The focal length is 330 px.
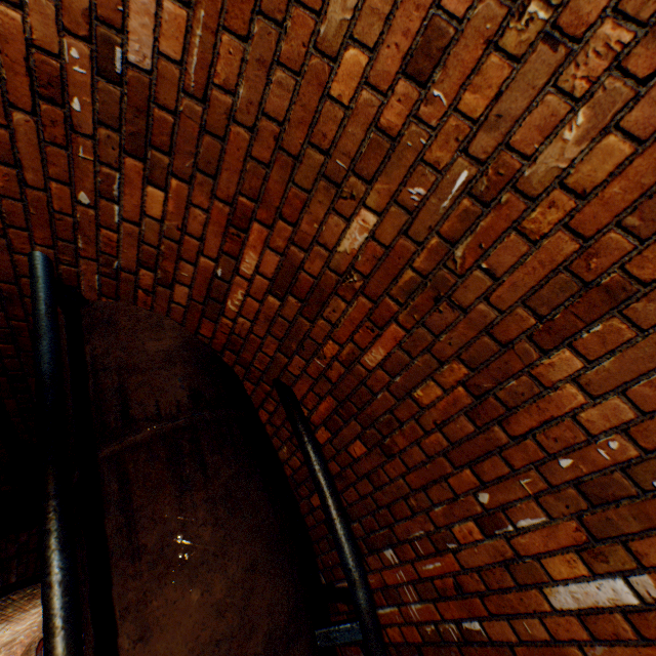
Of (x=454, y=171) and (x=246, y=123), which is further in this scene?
(x=246, y=123)

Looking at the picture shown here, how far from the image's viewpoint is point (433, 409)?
144cm

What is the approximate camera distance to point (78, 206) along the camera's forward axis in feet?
4.81

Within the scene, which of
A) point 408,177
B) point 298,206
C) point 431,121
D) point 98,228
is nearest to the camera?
point 431,121

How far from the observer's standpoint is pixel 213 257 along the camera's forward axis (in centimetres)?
159

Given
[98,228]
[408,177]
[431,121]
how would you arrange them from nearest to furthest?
1. [431,121]
2. [408,177]
3. [98,228]

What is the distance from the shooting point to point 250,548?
1.45 metres

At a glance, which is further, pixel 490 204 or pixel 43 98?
pixel 43 98

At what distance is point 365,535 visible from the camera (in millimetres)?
1968

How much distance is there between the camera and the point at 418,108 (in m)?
1.00

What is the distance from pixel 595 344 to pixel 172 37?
5.36ft

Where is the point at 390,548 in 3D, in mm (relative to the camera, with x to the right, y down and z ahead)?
(346, 1232, 1829)

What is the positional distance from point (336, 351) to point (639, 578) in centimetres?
129

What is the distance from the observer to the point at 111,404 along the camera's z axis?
5.37 ft

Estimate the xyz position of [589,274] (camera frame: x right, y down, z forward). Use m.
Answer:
(0.76, -0.16, 0.95)

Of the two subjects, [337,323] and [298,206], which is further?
[337,323]

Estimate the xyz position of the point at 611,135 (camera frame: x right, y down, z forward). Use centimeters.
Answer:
(72, -49, 83)

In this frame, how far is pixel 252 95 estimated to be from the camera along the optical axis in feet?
3.68

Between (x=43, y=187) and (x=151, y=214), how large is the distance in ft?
1.40

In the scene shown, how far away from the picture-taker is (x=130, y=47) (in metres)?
1.07

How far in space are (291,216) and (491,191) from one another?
2.43 feet

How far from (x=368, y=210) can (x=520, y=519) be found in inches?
51.7

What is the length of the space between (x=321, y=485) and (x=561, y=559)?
1006mm
